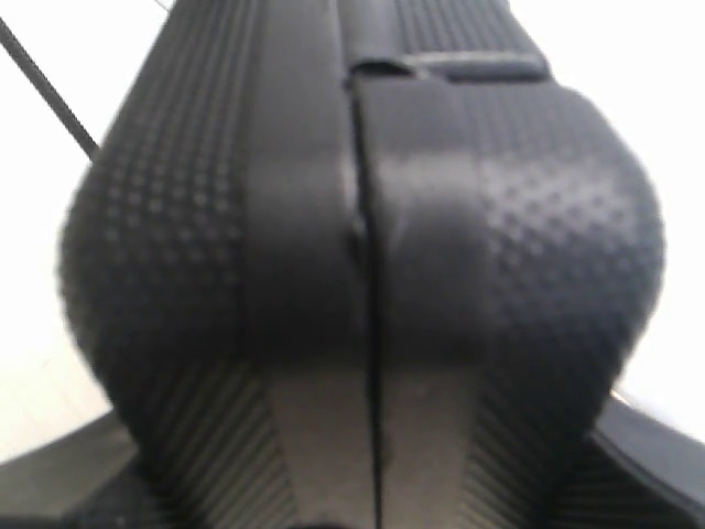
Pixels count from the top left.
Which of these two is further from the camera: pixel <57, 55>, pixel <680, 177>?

pixel <57, 55>

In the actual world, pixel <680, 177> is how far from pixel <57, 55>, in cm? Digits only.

42.1

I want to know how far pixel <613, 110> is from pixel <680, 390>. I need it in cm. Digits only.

19.5

